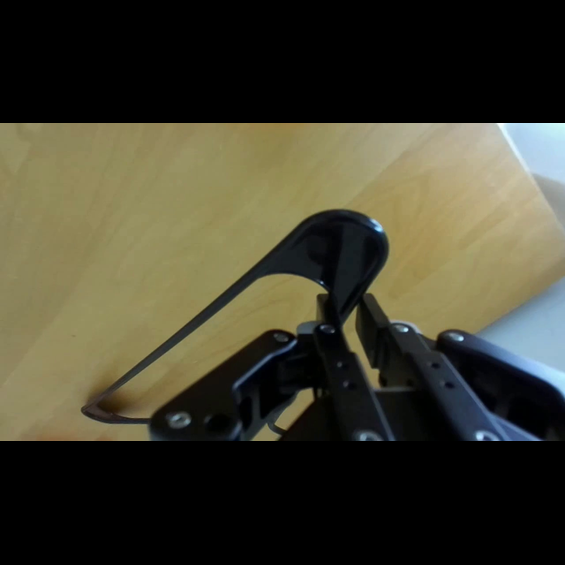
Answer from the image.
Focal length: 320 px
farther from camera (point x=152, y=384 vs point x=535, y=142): point x=152, y=384
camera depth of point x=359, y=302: 0.158 metres
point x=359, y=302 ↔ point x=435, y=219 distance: 0.166 metres
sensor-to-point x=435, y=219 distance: 0.280 metres
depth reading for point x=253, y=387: 0.100 metres
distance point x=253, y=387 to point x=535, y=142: 0.301 metres
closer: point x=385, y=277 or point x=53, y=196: point x=53, y=196
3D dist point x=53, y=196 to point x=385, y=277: 0.291 metres
